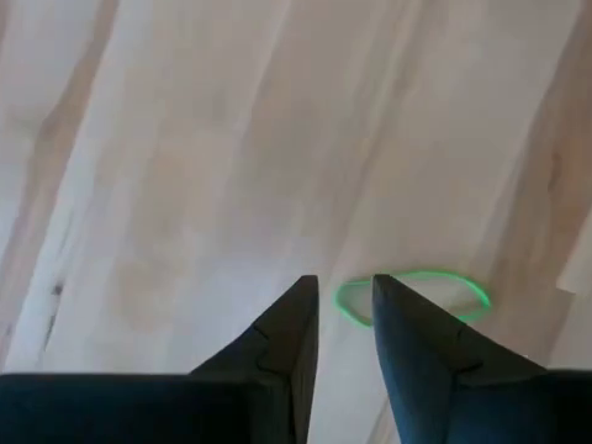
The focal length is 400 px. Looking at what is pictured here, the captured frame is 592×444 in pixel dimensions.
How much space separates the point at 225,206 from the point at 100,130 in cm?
8.2

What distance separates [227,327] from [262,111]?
0.118m

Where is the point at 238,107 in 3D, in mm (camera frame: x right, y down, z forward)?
(-30, -60, 213)

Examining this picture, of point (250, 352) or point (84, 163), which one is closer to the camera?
point (250, 352)

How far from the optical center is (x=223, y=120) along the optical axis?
0.702 feet

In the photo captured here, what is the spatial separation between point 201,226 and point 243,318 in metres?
0.055

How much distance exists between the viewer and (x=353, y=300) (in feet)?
0.690

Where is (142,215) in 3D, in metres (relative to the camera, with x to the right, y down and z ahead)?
(-0.084, -0.004, 0.224)

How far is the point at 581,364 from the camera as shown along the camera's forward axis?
195 mm

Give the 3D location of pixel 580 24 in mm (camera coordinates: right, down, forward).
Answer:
(137, -96, 186)

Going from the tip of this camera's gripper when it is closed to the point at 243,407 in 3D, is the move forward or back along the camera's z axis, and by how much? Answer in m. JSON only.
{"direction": "back", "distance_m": 0.074}

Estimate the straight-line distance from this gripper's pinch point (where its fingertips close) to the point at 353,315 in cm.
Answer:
10.7

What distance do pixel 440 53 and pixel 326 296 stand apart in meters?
0.137

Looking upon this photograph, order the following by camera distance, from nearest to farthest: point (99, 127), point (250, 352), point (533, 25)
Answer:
1. point (250, 352)
2. point (533, 25)
3. point (99, 127)

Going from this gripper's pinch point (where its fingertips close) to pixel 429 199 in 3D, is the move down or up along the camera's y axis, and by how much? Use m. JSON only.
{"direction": "up", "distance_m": 0.032}

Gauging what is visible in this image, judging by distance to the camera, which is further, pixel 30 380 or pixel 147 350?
pixel 147 350

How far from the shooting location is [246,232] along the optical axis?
216 millimetres

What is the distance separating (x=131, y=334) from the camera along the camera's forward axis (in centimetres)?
23.0

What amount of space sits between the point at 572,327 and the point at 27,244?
30.1 cm

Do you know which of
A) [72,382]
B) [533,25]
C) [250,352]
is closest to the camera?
[72,382]

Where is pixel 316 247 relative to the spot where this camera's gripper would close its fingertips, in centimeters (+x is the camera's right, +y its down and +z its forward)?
(-0.4, -0.7, 10.3)

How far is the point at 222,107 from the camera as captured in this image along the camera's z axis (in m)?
0.214

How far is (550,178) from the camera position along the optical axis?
0.192 metres

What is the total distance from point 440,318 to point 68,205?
0.221 m

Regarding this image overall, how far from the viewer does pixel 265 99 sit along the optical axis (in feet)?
0.690

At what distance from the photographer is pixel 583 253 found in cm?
19.2
